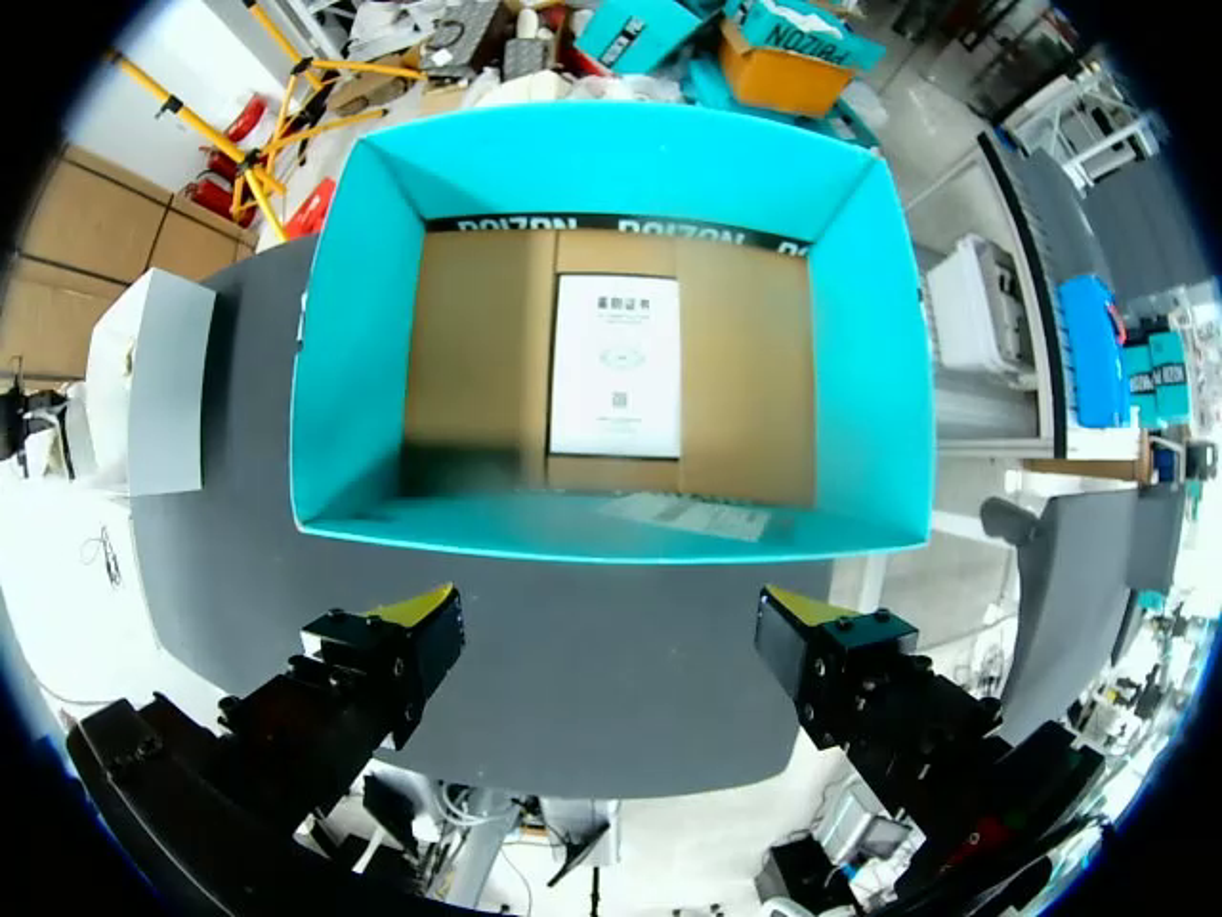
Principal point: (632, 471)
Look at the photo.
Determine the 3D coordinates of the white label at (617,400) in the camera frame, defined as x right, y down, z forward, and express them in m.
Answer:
(0.002, -0.046, 0.346)
